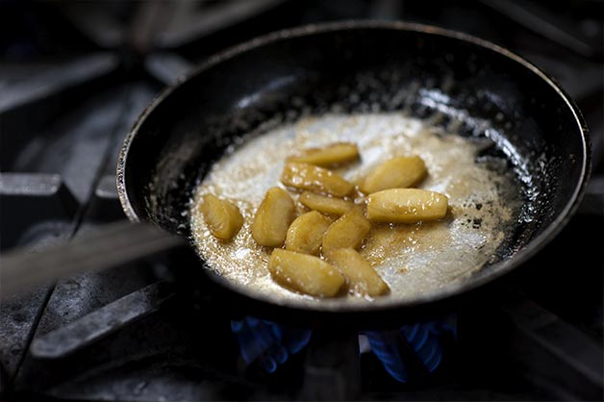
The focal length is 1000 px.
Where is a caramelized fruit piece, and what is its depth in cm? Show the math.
Pixel: (406, 206)
Edge pixels: (367, 207), (447, 204)
Apparent size = sqrt((447 - 367)**2 + (207 - 204)**2) = 80 px
Real size ~ 4.5 cm
Distance from the camera = focal length * real size / apparent size = 1000 * 4.5 / 80 = 56.2 cm
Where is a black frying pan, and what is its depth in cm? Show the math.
Pixel: (379, 87)
Edge pixels: (125, 141), (583, 126)
Apparent size = sqrt((583 - 125)**2 + (141 - 126)**2) = 458 px
Real size ~ 29.9 cm
Distance from the camera = focal length * real size / apparent size = 1000 * 29.9 / 458 = 65.3 cm
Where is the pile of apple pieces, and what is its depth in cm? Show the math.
Pixel: (329, 219)
Edge pixels: (219, 238), (442, 194)
Apparent size = sqrt((442 - 219)**2 + (238 - 194)**2) = 227 px
Real size ~ 12.7 cm
Distance from the camera = focal length * real size / apparent size = 1000 * 12.7 / 227 = 55.9 cm
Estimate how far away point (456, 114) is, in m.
0.662
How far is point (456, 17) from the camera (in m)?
0.851
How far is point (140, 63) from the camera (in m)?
0.764
